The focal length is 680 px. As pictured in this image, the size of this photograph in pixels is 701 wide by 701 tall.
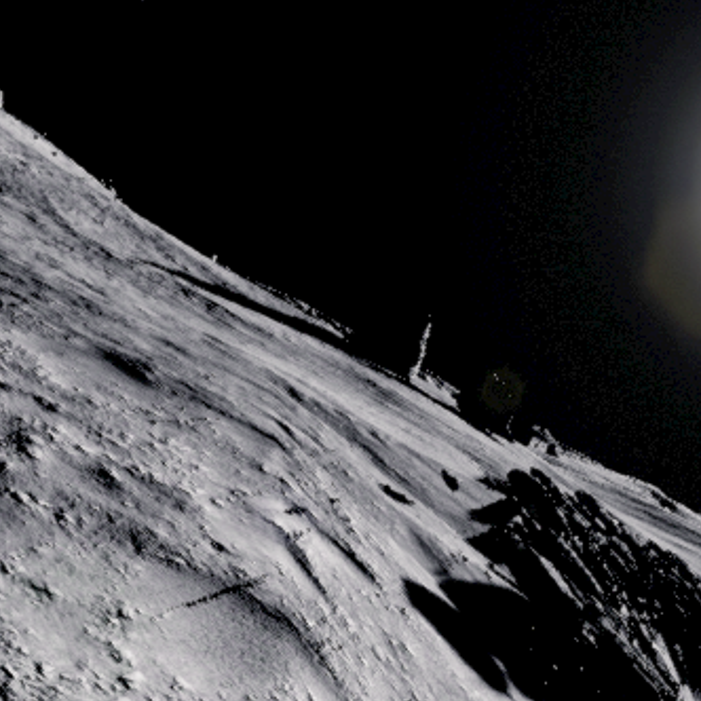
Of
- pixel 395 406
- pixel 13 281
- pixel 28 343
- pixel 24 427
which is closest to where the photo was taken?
pixel 24 427

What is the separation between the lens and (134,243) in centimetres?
4407

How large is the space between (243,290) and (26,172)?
16.9m

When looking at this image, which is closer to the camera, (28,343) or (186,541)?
(186,541)

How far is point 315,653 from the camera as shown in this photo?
306cm

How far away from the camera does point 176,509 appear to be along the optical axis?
3.82 metres

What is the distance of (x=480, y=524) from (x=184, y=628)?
10.4m

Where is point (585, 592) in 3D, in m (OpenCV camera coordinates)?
(3.28, 3.38, 8.78)

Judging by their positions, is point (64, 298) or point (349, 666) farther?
point (64, 298)

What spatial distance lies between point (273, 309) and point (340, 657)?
171ft

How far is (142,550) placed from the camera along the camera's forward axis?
3.12 metres

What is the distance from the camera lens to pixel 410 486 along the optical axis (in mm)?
12313

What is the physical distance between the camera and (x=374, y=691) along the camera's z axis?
3373mm

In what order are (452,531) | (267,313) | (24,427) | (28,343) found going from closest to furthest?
(24,427), (28,343), (452,531), (267,313)

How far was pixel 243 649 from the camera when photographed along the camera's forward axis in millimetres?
2654

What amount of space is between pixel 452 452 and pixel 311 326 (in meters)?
41.1

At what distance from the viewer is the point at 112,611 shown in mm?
2505

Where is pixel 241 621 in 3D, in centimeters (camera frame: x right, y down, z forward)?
(-47, 120, 288)

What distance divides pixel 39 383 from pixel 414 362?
5838 centimetres

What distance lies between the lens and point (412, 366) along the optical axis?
205 feet

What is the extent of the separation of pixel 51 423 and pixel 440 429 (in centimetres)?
2315

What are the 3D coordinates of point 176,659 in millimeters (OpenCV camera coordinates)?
(-627, 1128, 2373)

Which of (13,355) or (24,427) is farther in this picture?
(13,355)
